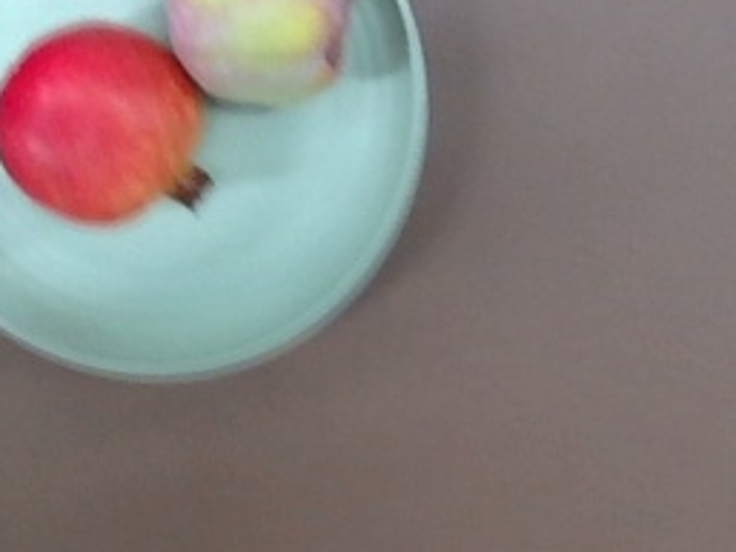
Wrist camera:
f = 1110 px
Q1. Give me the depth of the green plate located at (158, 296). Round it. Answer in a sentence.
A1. From the lens, the green plate located at (158, 296) is about 48 cm away.

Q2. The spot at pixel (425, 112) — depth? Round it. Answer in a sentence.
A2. From the look of it, the spot at pixel (425, 112) is 46 cm from the camera.

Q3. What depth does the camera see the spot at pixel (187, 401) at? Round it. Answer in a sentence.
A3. In this image, the depth of the spot at pixel (187, 401) is roughly 50 cm.

